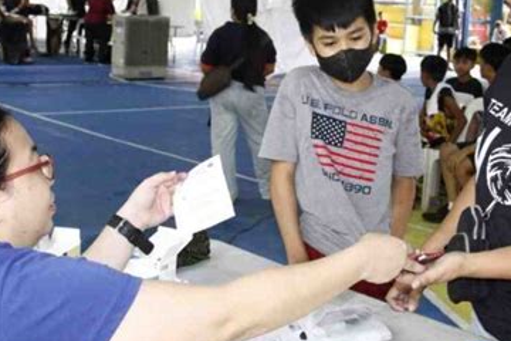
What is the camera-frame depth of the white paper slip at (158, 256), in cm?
187.4
